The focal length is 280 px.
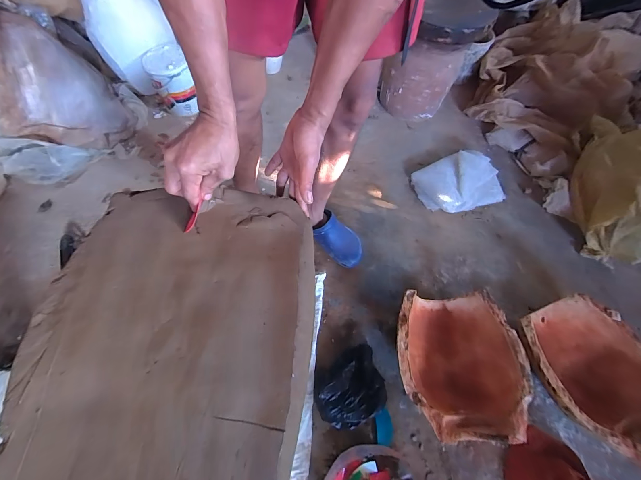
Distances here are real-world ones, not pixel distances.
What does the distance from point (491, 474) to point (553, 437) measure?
0.183m

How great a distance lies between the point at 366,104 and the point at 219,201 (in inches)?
12.71

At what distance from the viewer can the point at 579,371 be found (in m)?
0.781

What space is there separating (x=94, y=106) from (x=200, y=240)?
39.21 inches

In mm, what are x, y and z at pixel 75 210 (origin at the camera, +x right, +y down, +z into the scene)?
(-866, -105, 982)

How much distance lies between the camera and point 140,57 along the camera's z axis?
1065 millimetres

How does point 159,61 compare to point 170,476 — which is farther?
point 159,61

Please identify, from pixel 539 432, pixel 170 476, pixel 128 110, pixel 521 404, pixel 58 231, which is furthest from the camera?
pixel 128 110

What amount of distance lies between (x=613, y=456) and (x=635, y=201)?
0.687 m

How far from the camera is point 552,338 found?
0.774m

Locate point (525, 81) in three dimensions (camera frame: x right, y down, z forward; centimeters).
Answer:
(83.1, -64.4, 112.7)

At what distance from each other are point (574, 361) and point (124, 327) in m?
1.098

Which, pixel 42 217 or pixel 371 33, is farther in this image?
pixel 42 217

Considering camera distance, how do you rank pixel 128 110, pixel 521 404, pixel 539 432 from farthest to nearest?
pixel 128 110
pixel 539 432
pixel 521 404

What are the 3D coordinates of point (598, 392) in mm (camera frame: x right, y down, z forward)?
(725, 397, 725)

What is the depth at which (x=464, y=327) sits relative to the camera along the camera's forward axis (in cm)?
76.9

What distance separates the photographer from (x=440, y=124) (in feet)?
4.038

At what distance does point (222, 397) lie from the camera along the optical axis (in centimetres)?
33.1

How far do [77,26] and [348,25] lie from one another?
178.3cm

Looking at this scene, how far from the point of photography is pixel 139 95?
48.63 inches

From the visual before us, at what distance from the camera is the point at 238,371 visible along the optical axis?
34.5 centimetres

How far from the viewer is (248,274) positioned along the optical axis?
0.396 m

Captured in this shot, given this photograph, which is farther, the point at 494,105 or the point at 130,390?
the point at 494,105
